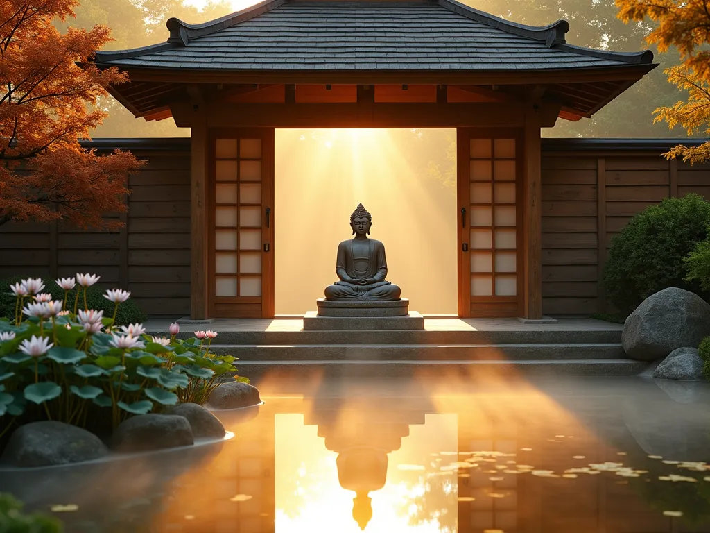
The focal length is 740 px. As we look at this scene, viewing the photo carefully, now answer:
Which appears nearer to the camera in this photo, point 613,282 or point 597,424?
point 597,424

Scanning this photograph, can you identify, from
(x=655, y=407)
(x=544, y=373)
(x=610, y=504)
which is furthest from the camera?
(x=544, y=373)

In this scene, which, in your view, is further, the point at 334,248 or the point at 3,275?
the point at 334,248

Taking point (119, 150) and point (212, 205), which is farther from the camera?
point (212, 205)

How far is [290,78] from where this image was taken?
29.2ft

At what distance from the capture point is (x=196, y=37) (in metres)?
10.1

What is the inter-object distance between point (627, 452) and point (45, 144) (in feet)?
22.8

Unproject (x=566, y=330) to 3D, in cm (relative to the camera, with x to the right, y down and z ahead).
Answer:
(248, 74, 863)

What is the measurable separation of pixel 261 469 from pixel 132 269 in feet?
23.0

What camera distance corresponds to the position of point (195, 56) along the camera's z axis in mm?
9289

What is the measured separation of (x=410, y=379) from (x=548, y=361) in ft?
5.43

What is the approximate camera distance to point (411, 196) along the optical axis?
3459 centimetres

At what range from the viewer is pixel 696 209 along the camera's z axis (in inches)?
358

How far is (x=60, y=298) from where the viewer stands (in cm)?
845

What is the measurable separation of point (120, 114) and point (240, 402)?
24.0 metres

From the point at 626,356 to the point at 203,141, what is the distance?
5.79 meters

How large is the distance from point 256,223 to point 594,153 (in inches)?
194

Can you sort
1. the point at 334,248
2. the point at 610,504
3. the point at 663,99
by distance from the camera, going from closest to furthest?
the point at 610,504
the point at 663,99
the point at 334,248

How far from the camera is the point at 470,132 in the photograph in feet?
34.7

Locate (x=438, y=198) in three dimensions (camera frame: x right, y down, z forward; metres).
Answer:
(3.81, -3.09, 33.72)

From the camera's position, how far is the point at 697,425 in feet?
17.1

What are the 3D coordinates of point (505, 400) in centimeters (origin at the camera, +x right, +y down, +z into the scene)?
(131, 116, 643)

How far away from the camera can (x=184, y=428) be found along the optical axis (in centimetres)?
461
